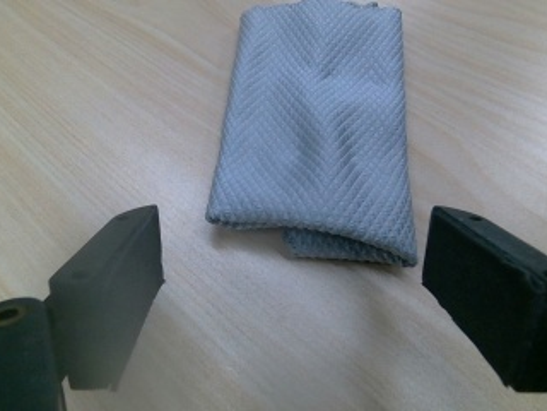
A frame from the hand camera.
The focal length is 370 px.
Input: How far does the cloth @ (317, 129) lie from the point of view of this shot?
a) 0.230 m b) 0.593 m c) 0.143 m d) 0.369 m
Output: c) 0.143 m
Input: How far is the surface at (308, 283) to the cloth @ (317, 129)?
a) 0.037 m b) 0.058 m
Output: b) 0.058 m
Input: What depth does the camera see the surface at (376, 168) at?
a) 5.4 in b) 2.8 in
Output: a) 5.4 in
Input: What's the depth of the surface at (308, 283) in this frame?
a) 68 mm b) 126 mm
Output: b) 126 mm
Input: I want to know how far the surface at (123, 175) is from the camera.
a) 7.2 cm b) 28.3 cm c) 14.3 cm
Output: c) 14.3 cm
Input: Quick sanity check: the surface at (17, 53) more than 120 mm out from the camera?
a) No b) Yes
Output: b) Yes
